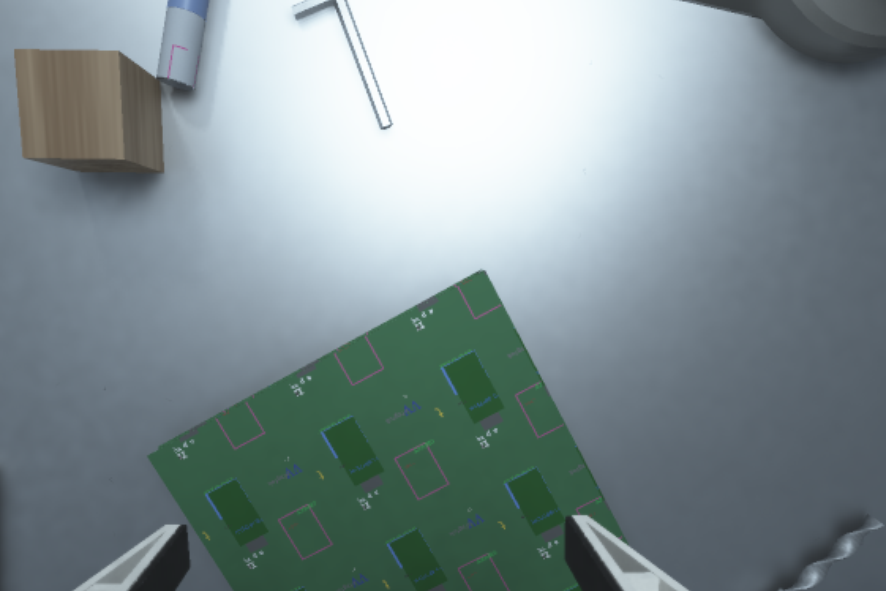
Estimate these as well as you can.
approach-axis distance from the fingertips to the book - 11.3 cm
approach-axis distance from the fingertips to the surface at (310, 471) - 11.3 cm
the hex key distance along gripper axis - 12.0 cm
